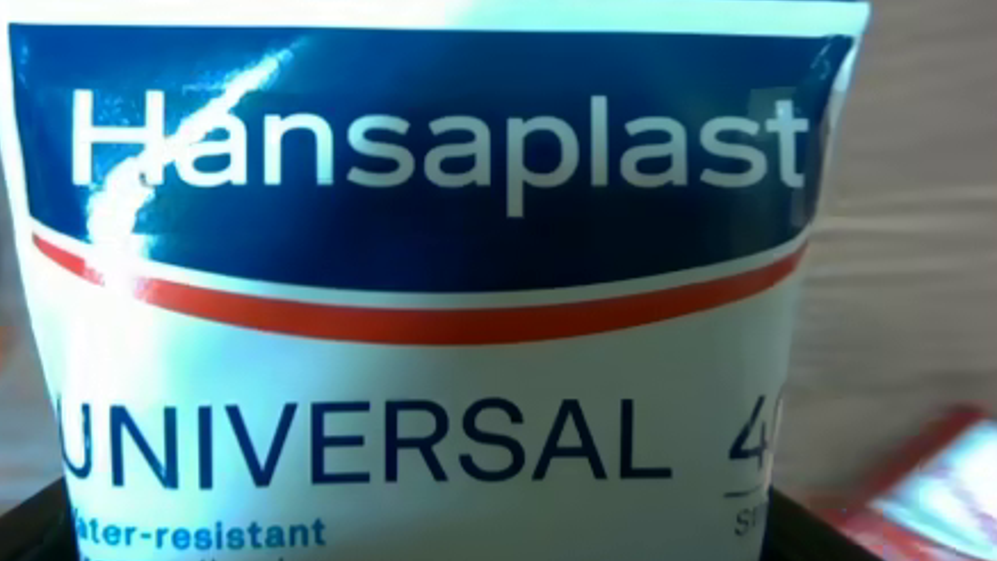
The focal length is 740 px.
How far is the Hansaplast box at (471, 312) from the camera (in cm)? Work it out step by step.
Real size ≈ 6.7 cm
Edge pixels: (29, 307), (793, 316)
Size in pixels = √((793 - 29)² + (316 - 307)²) = 764 px
Depth = focal length · real size / size in pixels = 740 · 6.7 / 764 = 6.5 cm
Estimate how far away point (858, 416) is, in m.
0.30
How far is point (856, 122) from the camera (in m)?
0.30
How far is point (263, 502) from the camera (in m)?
0.06
